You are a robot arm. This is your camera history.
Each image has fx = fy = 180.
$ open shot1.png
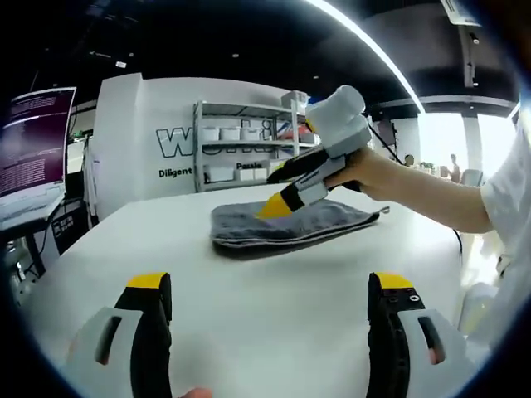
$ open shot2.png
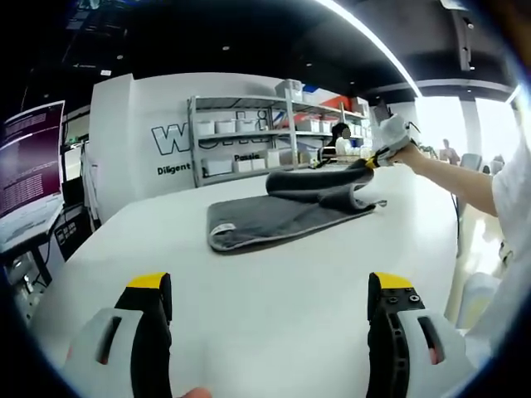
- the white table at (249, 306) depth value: 0.5 feet
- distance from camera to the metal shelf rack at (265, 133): 8.3 feet
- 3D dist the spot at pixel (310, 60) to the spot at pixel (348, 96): 8.3 feet
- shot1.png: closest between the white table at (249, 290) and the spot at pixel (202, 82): The white table at (249, 290)
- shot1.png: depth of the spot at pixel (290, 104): 9.3 feet
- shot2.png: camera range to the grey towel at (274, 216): 1.3 feet
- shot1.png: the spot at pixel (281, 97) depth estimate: 9.8 feet
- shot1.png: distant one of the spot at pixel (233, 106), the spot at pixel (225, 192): The spot at pixel (233, 106)
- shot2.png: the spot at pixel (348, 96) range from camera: 14.3 feet
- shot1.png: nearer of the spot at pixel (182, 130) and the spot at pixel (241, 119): The spot at pixel (182, 130)
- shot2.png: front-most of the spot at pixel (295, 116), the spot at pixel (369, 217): The spot at pixel (369, 217)
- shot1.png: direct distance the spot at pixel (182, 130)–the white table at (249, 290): 9.2 feet
